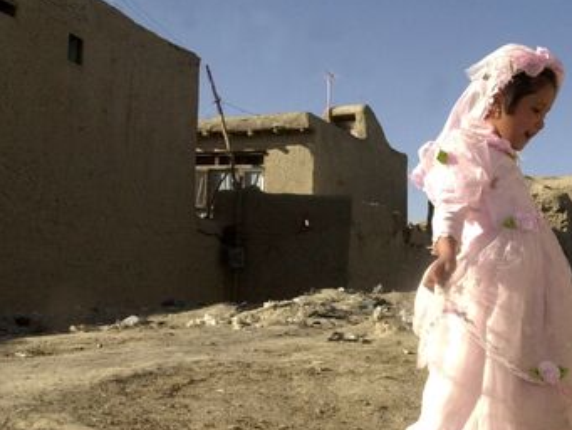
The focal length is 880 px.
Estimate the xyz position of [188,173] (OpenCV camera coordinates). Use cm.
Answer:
(-134, -56, 1215)

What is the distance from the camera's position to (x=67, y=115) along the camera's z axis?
32.1 ft

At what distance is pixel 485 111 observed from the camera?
2.59 metres

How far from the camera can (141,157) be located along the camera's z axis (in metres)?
11.2

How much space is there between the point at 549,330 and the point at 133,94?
9276 mm

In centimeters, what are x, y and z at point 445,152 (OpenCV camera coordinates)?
(46, -18, 252)

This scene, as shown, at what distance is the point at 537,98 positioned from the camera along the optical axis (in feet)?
8.36

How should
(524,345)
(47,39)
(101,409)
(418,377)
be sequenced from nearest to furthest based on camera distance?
(524,345) < (101,409) < (418,377) < (47,39)

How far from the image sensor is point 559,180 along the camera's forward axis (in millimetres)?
21344

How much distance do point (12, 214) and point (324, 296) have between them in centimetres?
333

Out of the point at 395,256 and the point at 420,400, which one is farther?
the point at 395,256

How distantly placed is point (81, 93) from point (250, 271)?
401cm

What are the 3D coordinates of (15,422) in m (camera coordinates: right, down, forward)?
(-1.00, 0.76, 3.26)

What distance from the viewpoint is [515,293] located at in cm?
232

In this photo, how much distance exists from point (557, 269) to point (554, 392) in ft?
1.11

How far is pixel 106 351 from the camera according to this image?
5.23 meters

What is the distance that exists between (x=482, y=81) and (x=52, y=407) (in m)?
2.06

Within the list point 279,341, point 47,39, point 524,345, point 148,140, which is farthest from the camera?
point 148,140

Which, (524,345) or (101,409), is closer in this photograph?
(524,345)

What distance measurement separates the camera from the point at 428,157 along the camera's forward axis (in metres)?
2.61

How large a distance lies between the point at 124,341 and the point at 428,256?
11197 millimetres

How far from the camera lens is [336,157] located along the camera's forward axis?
1599 centimetres

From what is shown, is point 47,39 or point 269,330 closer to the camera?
point 269,330
